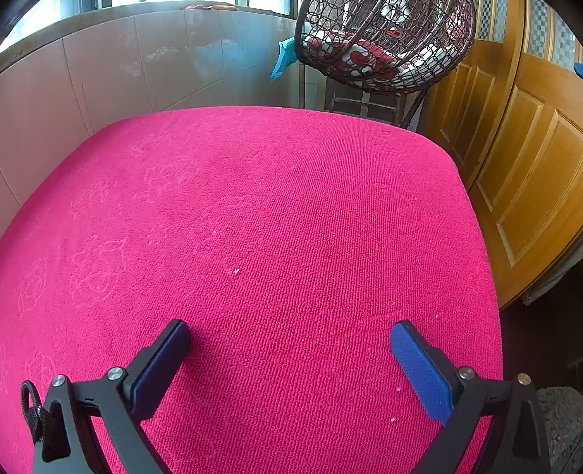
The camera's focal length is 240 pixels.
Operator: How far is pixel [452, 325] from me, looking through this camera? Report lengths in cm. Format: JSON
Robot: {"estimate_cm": 11.5}
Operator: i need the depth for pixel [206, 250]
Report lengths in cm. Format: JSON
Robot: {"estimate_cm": 15.4}
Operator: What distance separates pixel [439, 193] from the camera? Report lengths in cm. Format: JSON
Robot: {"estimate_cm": 19.6}
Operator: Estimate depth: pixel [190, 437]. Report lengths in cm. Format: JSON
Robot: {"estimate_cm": 7.9}
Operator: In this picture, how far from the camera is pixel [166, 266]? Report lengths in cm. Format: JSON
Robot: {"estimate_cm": 14.6}
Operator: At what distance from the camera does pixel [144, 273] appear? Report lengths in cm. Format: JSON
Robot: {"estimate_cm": 14.1}
